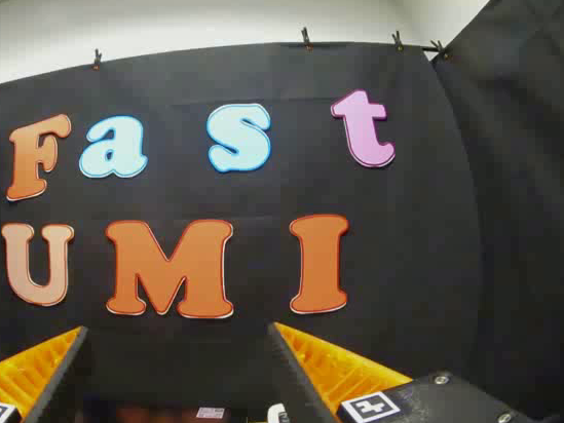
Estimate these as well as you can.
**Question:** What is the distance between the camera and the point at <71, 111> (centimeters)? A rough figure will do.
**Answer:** 88 cm

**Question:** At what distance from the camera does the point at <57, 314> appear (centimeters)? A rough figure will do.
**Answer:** 73 cm

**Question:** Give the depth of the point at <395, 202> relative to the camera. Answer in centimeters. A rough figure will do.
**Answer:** 93 cm

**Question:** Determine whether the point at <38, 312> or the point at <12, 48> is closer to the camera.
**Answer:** the point at <38, 312>

